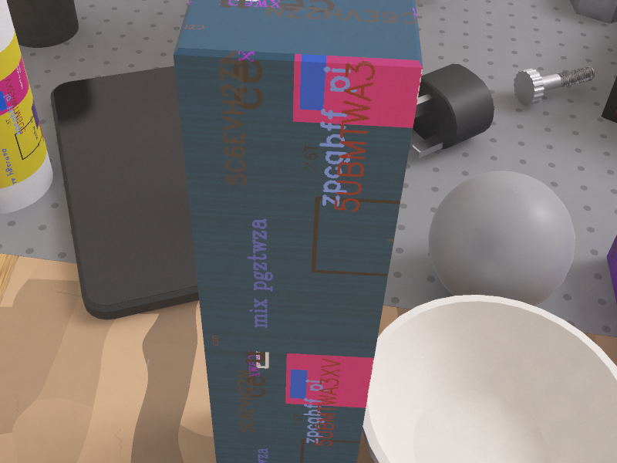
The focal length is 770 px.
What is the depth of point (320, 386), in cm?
18.6
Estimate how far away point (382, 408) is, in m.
0.27
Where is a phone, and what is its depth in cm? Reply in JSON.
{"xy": [126, 191], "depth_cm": 34.9}
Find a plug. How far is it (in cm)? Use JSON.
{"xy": [450, 109], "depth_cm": 36.7}
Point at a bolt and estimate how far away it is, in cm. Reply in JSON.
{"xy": [536, 84], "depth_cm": 40.5}
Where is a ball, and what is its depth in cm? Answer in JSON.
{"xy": [502, 238], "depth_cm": 27.9}
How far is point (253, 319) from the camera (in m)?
0.17
